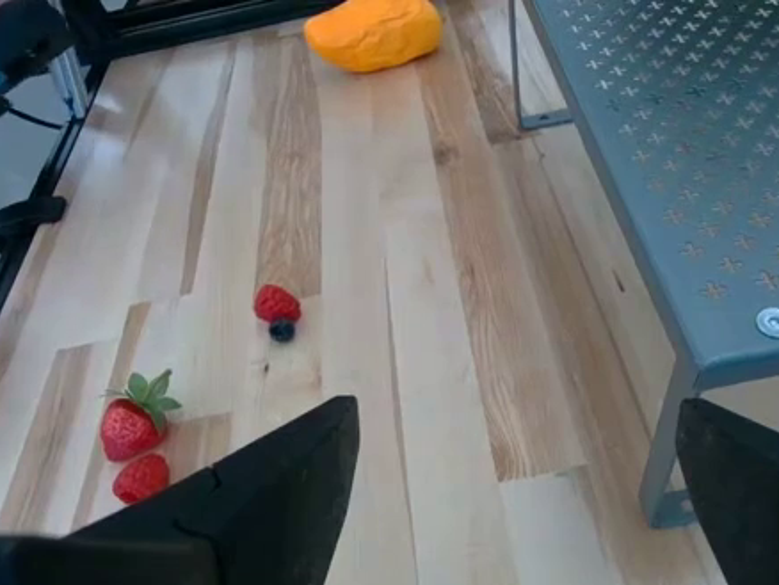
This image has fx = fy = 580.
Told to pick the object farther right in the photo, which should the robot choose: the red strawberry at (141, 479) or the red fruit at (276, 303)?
The red fruit
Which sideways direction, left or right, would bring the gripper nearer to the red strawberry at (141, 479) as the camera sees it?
Left
